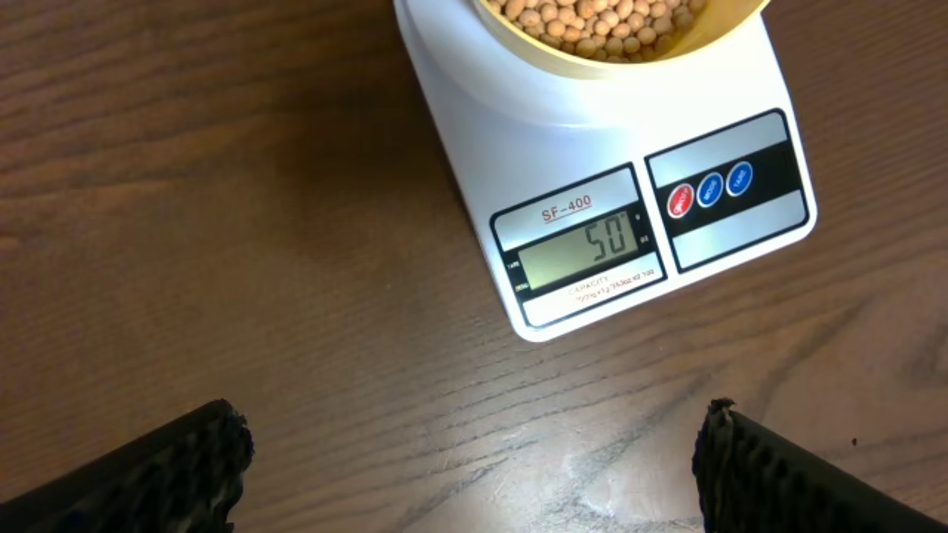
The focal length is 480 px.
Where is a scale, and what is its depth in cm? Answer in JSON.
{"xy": [633, 176], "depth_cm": 21.0}
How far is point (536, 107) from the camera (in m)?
0.193
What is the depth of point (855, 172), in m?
0.238
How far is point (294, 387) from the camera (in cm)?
22.6
